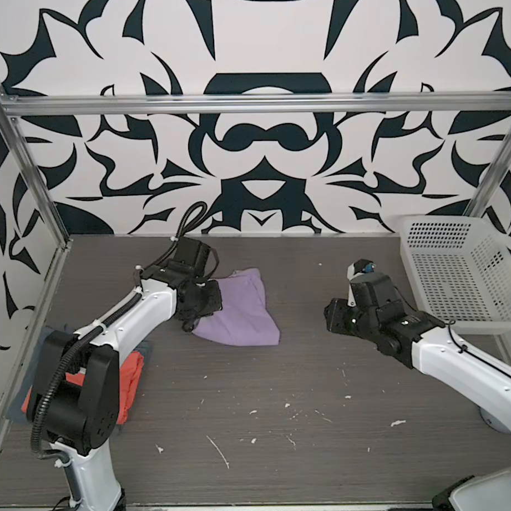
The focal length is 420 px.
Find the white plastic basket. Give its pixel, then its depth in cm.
(464, 277), 113.9 cm
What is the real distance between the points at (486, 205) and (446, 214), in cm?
10.4
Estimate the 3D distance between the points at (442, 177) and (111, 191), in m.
0.902
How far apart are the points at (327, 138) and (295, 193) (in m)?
0.179
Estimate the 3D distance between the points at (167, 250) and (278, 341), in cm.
37.9
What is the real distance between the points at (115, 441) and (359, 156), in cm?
89.2
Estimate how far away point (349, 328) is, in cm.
77.6
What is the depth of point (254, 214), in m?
1.231
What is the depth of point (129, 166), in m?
1.104
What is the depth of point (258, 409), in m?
0.906
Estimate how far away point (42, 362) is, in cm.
50.0
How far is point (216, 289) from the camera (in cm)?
85.6
